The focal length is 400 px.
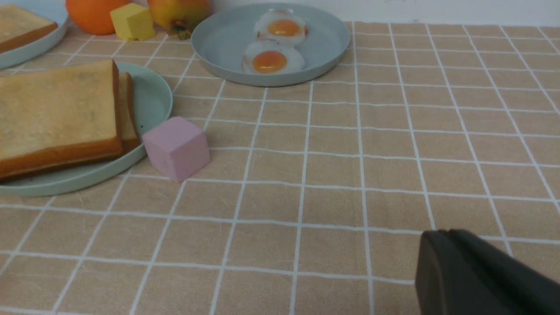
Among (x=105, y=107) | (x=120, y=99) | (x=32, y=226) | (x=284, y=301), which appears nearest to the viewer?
(x=284, y=301)

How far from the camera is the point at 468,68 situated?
0.451 m

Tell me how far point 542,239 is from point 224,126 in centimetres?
27.3

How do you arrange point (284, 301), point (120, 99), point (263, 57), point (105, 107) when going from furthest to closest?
point (263, 57)
point (120, 99)
point (105, 107)
point (284, 301)

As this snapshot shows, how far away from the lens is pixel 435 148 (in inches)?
13.83

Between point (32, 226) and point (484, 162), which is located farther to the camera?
point (484, 162)

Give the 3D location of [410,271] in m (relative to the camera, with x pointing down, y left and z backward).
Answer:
(0.070, -0.080, -0.260)

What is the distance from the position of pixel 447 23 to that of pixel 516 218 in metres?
0.342

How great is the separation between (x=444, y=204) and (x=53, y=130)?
1.003 feet

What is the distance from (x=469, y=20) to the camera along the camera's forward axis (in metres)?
0.537

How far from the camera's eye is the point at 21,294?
25.1 cm

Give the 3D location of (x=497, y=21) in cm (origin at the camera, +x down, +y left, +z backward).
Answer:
(-19.3, -28.0, -53.5)

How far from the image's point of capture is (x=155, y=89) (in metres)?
0.406

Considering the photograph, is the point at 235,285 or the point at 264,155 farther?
the point at 264,155

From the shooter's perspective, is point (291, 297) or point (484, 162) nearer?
point (291, 297)

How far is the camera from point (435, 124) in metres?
0.376

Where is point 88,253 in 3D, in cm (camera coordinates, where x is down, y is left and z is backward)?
(6.1, 13.7, -27.3)

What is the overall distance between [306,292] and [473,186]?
0.535 ft

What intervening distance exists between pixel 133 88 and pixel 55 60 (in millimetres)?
141

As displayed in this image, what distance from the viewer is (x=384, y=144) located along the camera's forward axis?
0.355 meters

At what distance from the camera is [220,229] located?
28.8 cm

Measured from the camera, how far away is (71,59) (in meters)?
0.478

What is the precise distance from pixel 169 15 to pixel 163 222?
1.001ft
